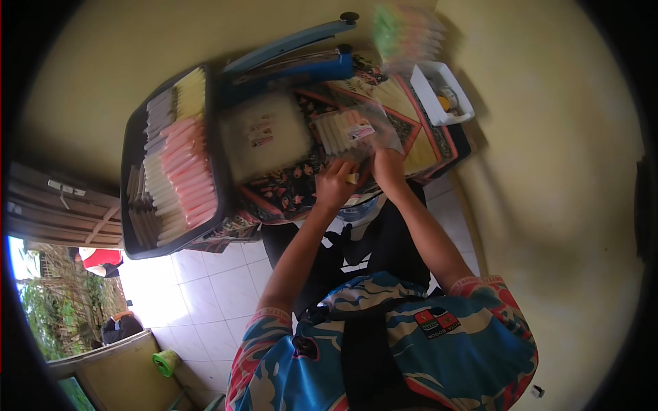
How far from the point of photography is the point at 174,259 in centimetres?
114.0

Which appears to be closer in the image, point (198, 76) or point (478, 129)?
point (198, 76)

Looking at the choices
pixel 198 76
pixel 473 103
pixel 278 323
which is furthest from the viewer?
pixel 473 103

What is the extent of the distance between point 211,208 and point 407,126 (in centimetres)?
52.8

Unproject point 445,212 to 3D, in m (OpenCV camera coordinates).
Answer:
(0.583, 0.022, 0.956)

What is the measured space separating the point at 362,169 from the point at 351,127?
0.112 meters

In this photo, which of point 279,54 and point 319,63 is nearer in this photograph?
point 279,54

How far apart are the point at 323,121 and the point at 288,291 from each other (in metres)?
0.419

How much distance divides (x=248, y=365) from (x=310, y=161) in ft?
1.476

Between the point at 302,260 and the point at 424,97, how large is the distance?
54.6 centimetres

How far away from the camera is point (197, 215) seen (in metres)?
0.401

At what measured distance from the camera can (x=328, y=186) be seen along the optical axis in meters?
0.428

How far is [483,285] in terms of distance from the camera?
0.964 feet

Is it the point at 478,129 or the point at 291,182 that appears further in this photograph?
the point at 478,129

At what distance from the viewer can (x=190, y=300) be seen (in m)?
1.125

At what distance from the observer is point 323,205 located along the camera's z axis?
453 millimetres

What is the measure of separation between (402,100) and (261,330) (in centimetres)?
66.9

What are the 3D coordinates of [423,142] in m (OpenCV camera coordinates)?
(0.249, -0.174, 0.508)

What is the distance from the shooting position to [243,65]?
421 mm

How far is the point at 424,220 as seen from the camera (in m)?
0.407

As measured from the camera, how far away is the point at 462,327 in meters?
0.192

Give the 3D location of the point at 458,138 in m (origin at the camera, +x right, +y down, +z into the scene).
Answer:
(0.394, -0.211, 0.534)

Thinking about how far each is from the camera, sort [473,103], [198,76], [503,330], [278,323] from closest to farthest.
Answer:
[503,330]
[278,323]
[198,76]
[473,103]
